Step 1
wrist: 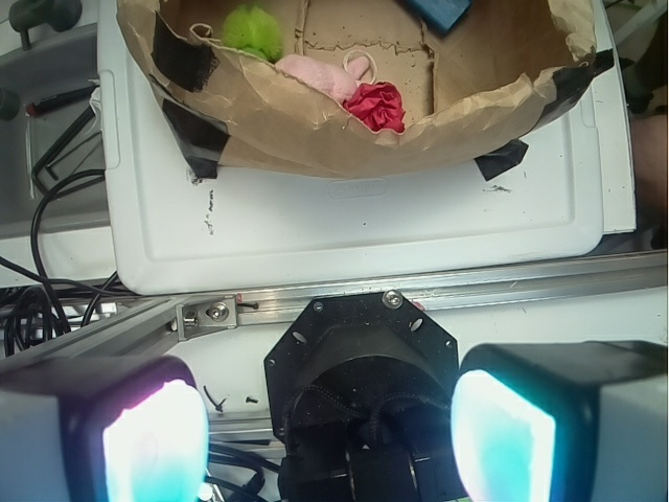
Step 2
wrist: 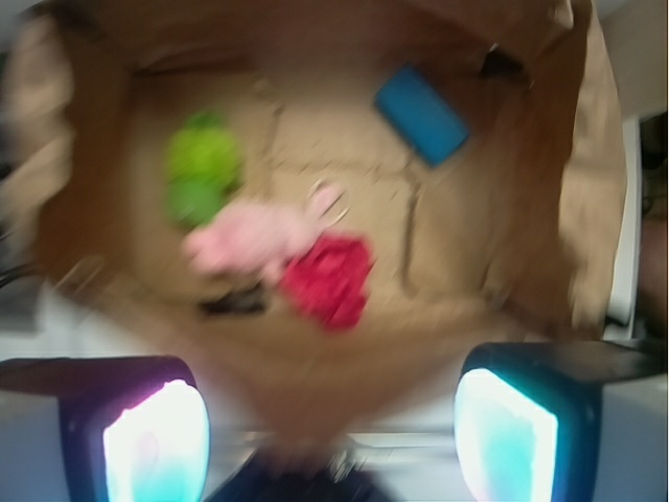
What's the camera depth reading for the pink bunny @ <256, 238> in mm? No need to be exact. 249 mm.
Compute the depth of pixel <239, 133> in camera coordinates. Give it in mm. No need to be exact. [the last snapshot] 261 mm.
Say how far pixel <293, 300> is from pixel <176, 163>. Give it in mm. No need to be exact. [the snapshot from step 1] 148 mm.
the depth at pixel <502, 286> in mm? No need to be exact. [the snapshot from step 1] 280 mm.
